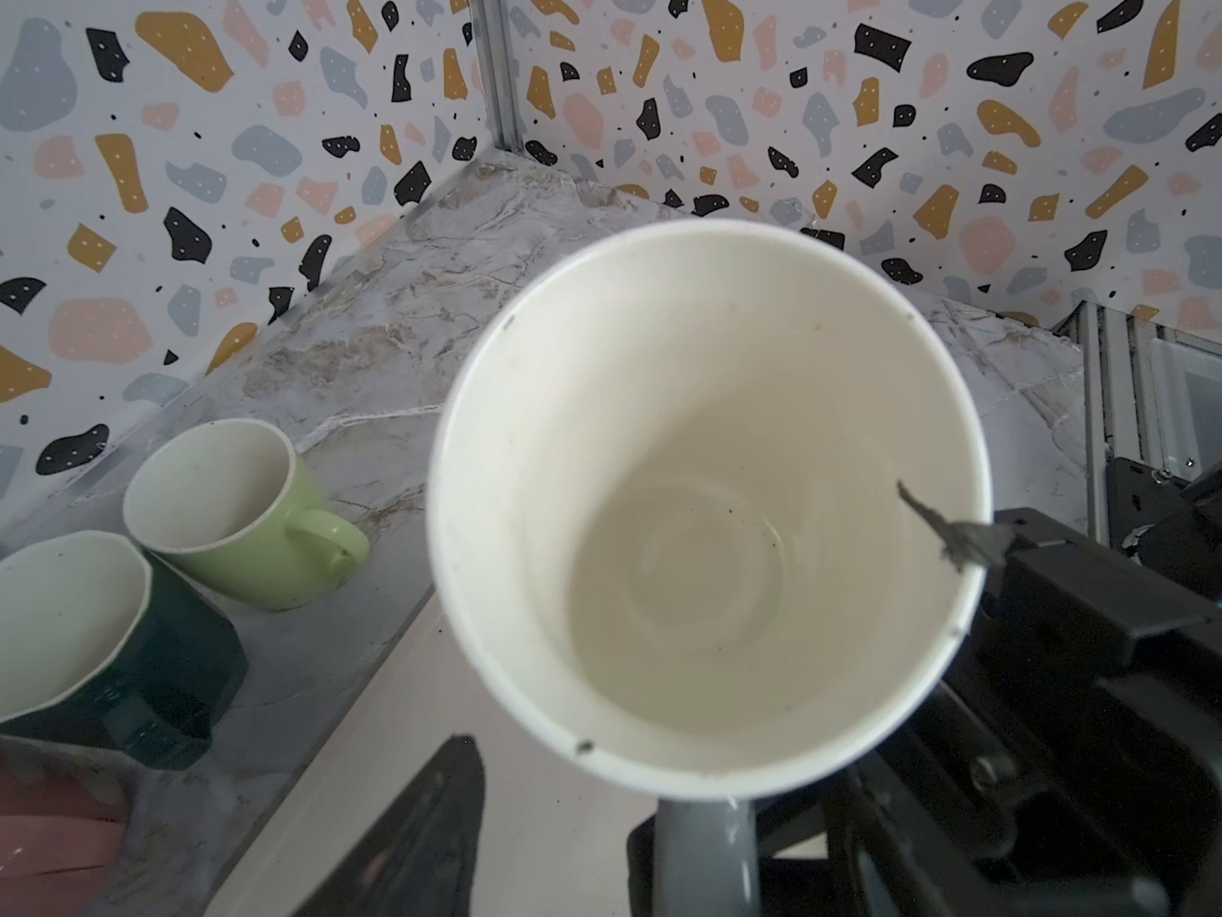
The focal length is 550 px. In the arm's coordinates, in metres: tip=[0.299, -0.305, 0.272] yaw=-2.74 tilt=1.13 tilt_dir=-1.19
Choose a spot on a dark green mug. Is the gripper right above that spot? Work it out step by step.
Dark green mug: pixel (75, 634)
Spot straight below the gripper: (649, 771)
Gap right in the picture ~ -0.280 m
Gap up in the picture ~ 0.088 m
Picture right, in the arm's axes = (cos(yaw), sin(yaw)) = (cos(-2.74), sin(-2.74)) = (-0.920, -0.391)
Picture up, in the arm's axes = (-sin(yaw), cos(yaw)) = (0.391, -0.920)
Move = gap right * picture right + gap up * picture up = -0.280 * (-0.920, -0.391) + 0.088 * (0.391, -0.920) = (0.292, 0.029) m
New position = tip + move = (0.299, -0.305) + (0.292, 0.029) = (0.591, -0.276) m
Length of the move = sqrt(0.292**2 + 0.029**2) = 0.293 m
Lined up (within 0.02 m)? 0.293 >= 0.02, so no
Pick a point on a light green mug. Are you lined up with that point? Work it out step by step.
Light green mug: pixel (237, 508)
Spot straight below the gripper: (649, 771)
Gap right in the picture ~ -0.249 m
Gap up in the picture ~ 0.172 m
Picture right, in the arm's axes = (cos(yaw), sin(yaw)) = (cos(-2.74), sin(-2.74)) = (-0.920, -0.391)
Picture up, in the arm's axes = (-sin(yaw), cos(yaw)) = (0.391, -0.920)
Move = gap right * picture right + gap up * picture up = -0.249 * (-0.920, -0.391) + 0.172 * (0.391, -0.920) = (0.296, -0.061) m
New position = tip + move = (0.299, -0.305) + (0.296, -0.061) = (0.595, -0.366) m
Length of the move = sqrt(0.296**2 + (-0.061)**2) = 0.302 m
Lined up (within 0.02 m)? 0.302 >= 0.02, so no
